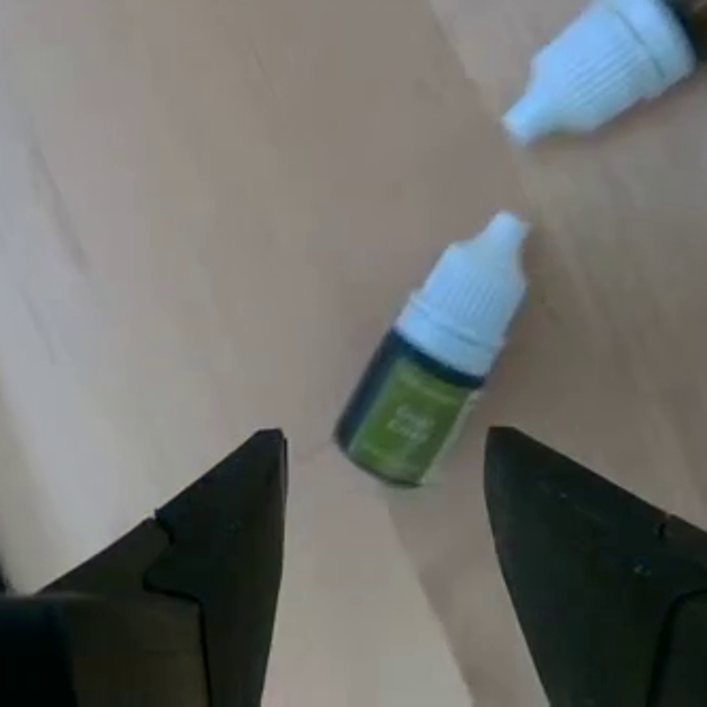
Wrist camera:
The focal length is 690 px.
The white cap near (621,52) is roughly 14 mm across.
